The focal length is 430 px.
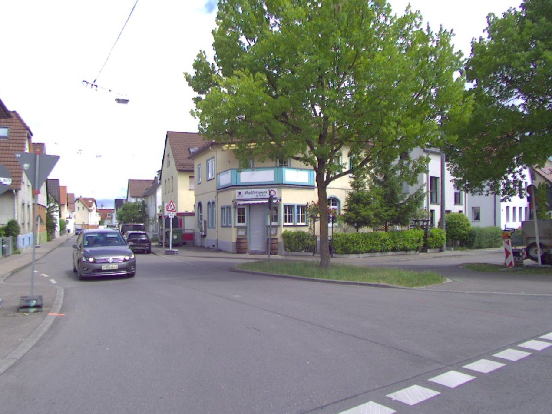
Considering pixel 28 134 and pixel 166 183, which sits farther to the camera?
pixel 166 183

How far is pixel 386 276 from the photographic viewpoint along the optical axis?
504 inches

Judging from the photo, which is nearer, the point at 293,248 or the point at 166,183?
the point at 293,248

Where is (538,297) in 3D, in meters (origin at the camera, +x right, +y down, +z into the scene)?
(5.32, 1.79, 9.63)

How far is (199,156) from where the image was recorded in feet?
110

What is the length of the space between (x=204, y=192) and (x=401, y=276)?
847 inches

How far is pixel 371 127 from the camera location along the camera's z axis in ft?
43.3

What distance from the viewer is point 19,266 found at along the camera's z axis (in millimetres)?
17184

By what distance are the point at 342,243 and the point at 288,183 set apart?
4599 millimetres

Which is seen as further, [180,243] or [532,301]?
[180,243]

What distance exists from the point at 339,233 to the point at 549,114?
11.7 m

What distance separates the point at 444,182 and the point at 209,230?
1716 centimetres

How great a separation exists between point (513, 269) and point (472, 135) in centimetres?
503

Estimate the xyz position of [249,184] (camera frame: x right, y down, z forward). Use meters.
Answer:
(-1.68, -1.30, 26.24)

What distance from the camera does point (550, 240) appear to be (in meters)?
19.6

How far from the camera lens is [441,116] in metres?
14.4

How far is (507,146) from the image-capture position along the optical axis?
17.7 metres

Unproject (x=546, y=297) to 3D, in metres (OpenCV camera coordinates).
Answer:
(5.40, 1.78, 9.51)

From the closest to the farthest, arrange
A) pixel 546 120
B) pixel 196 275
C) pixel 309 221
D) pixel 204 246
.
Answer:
pixel 196 275 → pixel 546 120 → pixel 309 221 → pixel 204 246

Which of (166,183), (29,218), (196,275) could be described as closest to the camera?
(196,275)

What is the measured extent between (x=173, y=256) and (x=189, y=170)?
18253mm

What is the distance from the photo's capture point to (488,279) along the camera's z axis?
517 inches

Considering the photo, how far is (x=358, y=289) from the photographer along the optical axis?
1063cm
